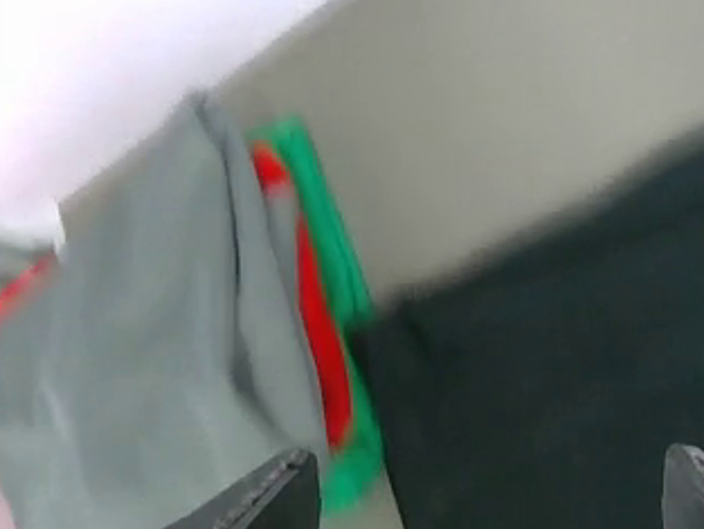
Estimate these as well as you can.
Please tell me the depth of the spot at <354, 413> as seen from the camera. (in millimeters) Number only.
401
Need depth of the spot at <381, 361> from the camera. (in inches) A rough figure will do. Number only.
17
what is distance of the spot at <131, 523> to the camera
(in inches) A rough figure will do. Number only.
15
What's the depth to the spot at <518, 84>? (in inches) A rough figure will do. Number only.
17
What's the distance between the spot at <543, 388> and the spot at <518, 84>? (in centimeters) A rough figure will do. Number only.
15
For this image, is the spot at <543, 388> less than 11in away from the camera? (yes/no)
no
